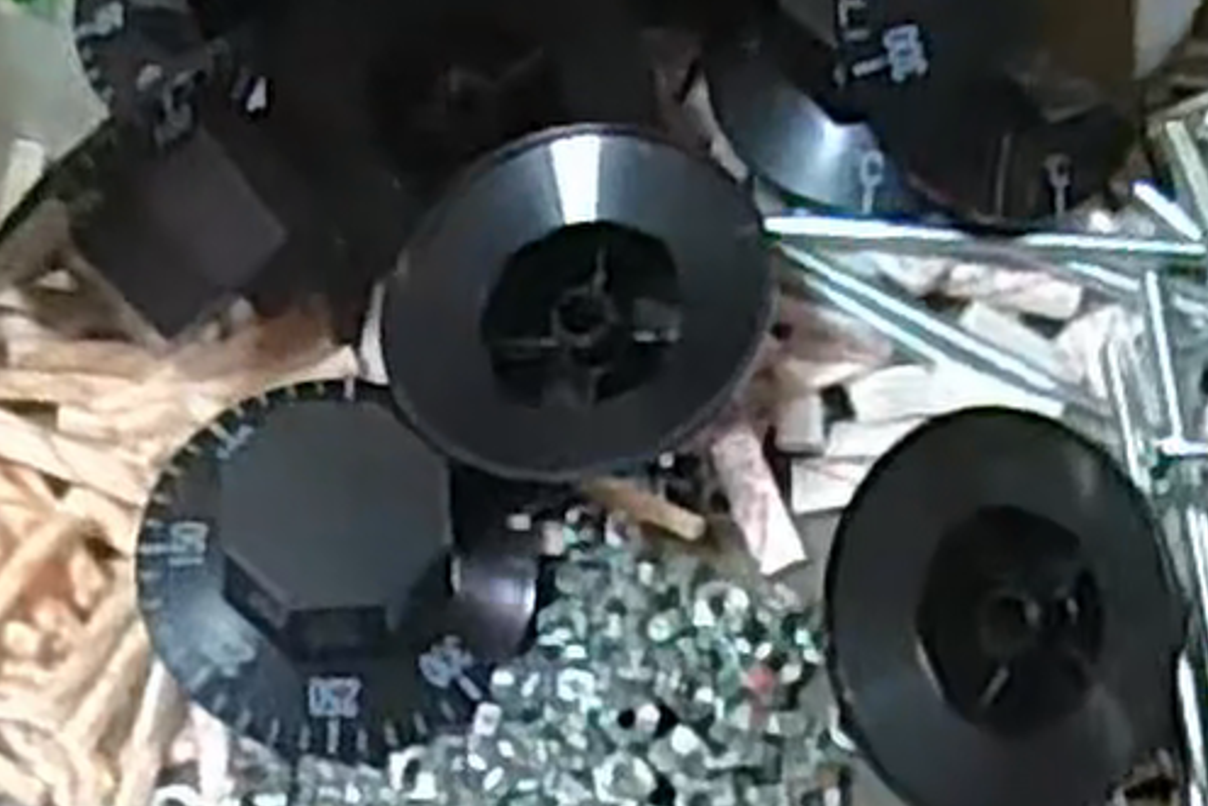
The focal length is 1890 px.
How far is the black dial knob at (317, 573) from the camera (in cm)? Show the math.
Edge pixels: (134, 570), (547, 570)
Actual size ≈ 5.0 cm
Size in the image = 547 - 134 = 413 px
Distance from the camera = focal length * actual size / size in the image = 1890 * 5.0 / 413 = 22.9 cm
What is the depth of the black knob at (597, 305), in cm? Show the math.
Edge pixels: (374, 303), (773, 303)
Actual size ≈ 5.1 cm
Size in the image = 773 - 374 = 399 px
Distance from the camera = focal length * actual size / size in the image = 1890 * 5.1 / 399 = 24.2 cm
